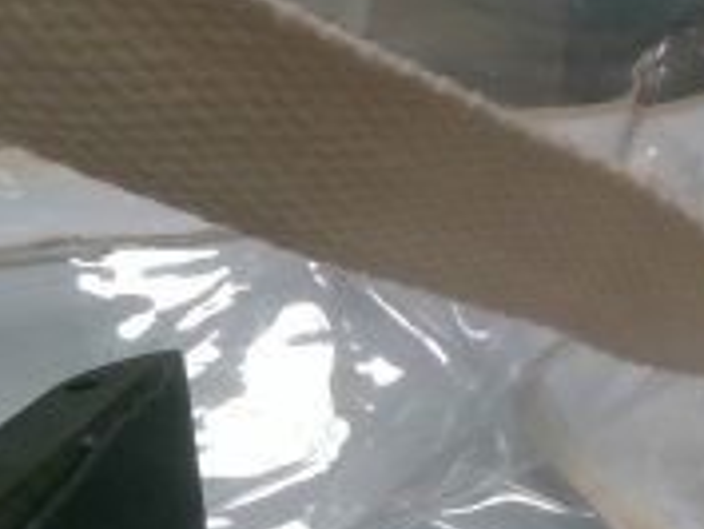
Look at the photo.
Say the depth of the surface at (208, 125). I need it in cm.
I'd estimate 7.3 centimetres.
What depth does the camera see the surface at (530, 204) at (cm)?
Roughly 7.8 centimetres.
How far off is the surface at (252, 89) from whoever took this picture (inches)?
Estimated at 2.8 inches.
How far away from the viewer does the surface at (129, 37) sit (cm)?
About 6.9 centimetres.
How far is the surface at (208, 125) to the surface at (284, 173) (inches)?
Roughly 0.3 inches in a straight line.
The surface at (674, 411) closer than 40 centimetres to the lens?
yes
